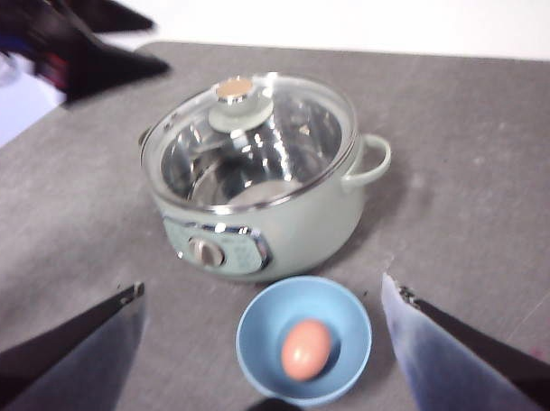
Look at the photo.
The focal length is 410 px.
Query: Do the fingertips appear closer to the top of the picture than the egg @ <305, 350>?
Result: yes
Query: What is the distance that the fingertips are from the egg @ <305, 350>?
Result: 10.0 in
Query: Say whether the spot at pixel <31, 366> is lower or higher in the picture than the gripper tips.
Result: lower
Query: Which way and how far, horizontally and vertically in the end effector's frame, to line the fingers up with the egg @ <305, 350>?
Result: right: 1.3 in / down: 6.8 in
